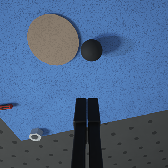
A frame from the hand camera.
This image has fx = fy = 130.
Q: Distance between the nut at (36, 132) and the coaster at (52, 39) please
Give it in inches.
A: 10.2 in
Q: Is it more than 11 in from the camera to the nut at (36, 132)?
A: Yep
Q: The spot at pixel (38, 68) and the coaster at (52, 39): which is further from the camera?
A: The spot at pixel (38, 68)
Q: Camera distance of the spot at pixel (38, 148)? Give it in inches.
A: 17.3 in
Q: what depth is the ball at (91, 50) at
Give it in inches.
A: 8.7 in
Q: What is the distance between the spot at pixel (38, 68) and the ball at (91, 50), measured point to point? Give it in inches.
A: 5.0 in
